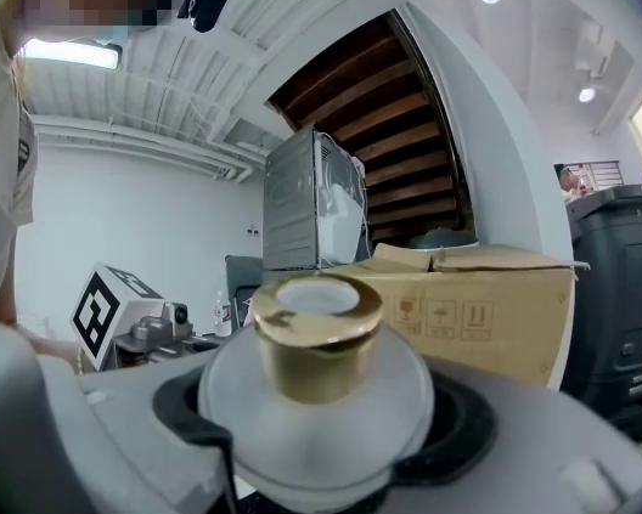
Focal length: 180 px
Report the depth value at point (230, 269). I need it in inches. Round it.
84
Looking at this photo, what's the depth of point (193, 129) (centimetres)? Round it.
170
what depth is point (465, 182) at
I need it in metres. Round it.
1.78
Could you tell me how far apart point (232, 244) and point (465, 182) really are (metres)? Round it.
3.10
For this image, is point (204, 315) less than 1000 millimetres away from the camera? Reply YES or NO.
NO
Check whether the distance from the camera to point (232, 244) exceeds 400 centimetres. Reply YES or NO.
NO
